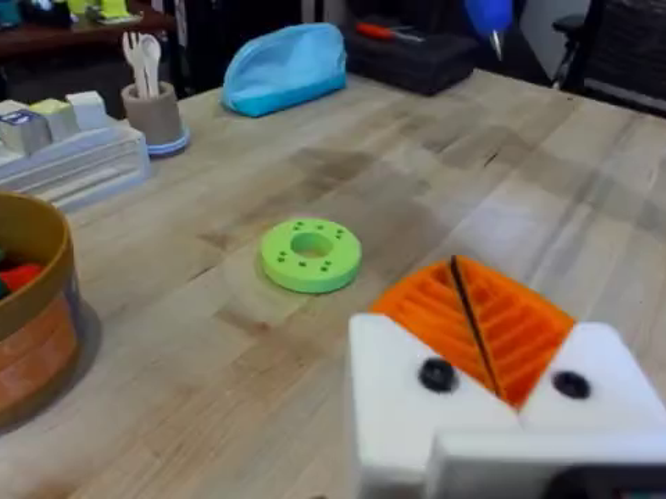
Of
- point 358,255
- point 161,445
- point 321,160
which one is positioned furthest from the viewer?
point 321,160

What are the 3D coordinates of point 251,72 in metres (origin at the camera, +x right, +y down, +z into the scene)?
(-0.110, -0.239, 0.684)

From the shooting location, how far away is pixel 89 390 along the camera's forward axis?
33.1 centimetres

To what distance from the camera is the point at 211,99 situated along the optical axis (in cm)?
74.5

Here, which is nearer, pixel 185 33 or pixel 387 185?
pixel 387 185

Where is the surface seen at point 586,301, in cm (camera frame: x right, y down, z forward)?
(22.0, 4.5, 44.2)

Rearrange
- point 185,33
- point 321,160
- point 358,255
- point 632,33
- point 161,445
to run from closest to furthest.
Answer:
point 161,445 < point 358,255 < point 321,160 < point 632,33 < point 185,33

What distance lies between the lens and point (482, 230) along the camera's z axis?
51.8 cm

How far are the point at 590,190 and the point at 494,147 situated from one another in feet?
0.441

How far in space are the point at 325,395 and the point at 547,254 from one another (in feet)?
0.915

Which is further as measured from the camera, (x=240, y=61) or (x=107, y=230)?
(x=240, y=61)

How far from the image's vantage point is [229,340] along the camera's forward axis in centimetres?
37.6

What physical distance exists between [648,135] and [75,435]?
81.5 cm

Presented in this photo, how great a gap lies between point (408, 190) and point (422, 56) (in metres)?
0.320

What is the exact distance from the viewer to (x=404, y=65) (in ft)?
2.642

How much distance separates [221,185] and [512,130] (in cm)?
43.1

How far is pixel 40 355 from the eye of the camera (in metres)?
0.292

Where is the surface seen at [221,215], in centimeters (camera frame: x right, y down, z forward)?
(-11.2, -3.4, 50.6)

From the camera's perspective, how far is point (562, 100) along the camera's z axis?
84.7 cm

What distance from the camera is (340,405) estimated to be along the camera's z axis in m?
0.338

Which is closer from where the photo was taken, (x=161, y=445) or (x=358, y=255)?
(x=161, y=445)

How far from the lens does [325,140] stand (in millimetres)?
661

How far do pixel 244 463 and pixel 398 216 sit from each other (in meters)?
0.305
